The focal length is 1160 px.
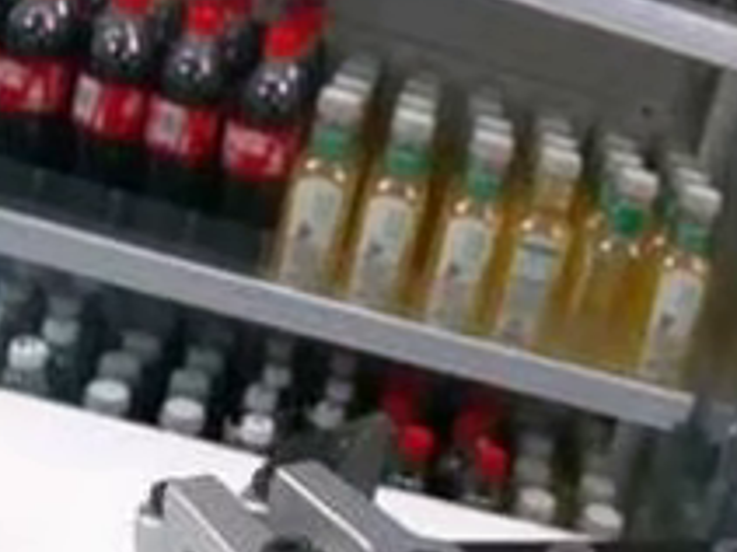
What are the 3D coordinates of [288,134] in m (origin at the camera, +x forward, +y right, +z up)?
(1.101, -0.072, 0.134)

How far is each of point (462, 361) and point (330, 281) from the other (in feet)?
0.487

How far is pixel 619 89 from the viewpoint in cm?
138.1

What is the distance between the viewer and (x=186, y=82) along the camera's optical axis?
1090 millimetres

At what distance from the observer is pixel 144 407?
1.276 m

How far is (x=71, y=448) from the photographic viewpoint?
0.615 meters

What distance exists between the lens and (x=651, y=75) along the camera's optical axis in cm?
138.2

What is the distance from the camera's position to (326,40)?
1.376 meters

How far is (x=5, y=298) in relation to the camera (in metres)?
1.279

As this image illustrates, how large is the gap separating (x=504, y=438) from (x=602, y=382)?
213mm

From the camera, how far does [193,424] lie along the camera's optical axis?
3.950 ft

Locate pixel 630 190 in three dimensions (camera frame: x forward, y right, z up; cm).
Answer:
(109.3, 25.4, 8.2)

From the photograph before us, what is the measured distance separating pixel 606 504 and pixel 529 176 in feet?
1.176

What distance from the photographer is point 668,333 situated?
1.120 m

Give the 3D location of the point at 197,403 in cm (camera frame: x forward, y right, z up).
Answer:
(123.6, -16.8, -12.6)

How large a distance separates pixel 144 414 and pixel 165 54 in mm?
388

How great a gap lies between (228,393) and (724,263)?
0.556 metres
